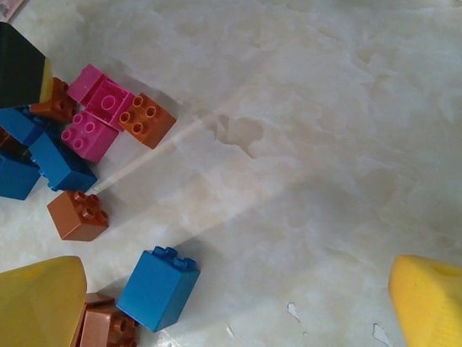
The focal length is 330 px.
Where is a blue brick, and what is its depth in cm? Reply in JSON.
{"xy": [68, 173], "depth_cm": 24.9}
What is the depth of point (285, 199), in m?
0.233
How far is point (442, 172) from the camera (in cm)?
21.1
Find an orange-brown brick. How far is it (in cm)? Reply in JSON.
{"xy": [79, 217], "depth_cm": 23.6}
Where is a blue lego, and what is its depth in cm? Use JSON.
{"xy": [157, 289], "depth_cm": 20.5}
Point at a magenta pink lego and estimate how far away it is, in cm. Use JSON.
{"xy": [88, 135], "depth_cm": 27.0}
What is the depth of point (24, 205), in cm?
29.0
